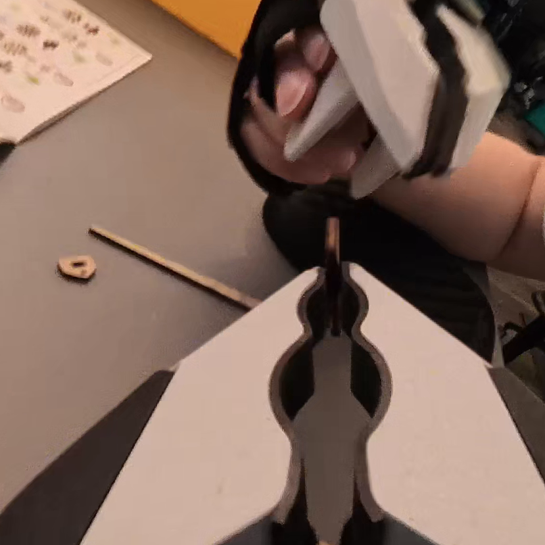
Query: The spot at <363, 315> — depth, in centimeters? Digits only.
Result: 11.1
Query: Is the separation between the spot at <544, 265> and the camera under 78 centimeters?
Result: Yes
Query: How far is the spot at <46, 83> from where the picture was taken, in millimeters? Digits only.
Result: 311
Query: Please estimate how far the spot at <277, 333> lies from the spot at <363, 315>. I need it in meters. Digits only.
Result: 0.019
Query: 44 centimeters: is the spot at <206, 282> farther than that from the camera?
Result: No
